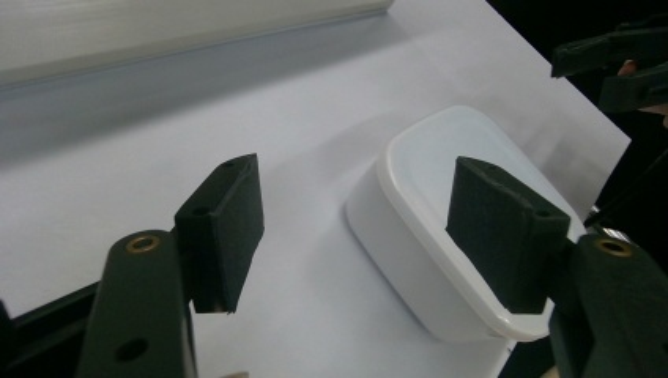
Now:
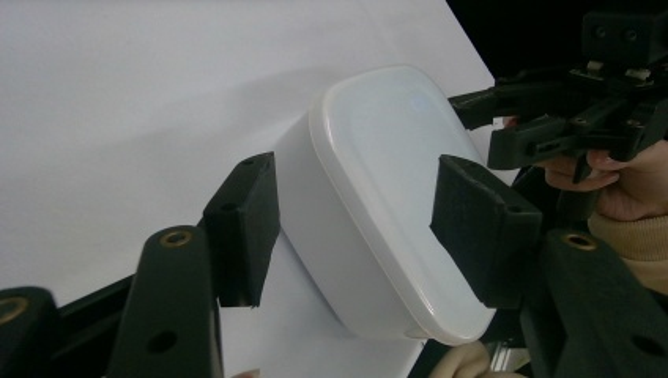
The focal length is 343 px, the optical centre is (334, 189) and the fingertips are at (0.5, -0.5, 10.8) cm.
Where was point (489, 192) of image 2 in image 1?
[514, 196]
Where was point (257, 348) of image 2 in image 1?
[335, 355]
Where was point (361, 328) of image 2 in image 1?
[442, 331]
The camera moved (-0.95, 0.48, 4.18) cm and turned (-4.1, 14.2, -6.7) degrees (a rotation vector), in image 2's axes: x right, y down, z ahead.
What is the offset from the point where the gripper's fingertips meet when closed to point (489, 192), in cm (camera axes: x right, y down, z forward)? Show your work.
Same point in image 1: (514, 196)
Lens distortion: small
Corrected for the turn = (514, 196) rotated by (4.1, -14.2, 6.7) degrees = (416, 186)
Parallax in x = 416 − 489 = -73 px
Pixels from centre = 416 − 334 = 82 px
Depth = (focal length × move right − pixels from centre × move ahead) ÷ parallax = (343 × (-0.95) − 82 × 4.18) ÷ (-73) = (-325.85 − 342.76) ÷ (-73) = -668.61 ÷ (-73) = 9.2 cm
Right of the camera = (x − centre x) × depth ÷ focal length = (489 − 334) × 9.2 ÷ 343 = 4.2 cm
Down from the camera = (y − centre y) × depth ÷ focal length = (192 − 189) × 9.2 ÷ 343 = 0.1 cm
Offset = (right, down, depth) − fingertips = (4.2, 0.1, 9.2) − (0.5, -0.5, 10.8) = (3.7, 0.6, -1.6) cm
Between the fingers? maybe
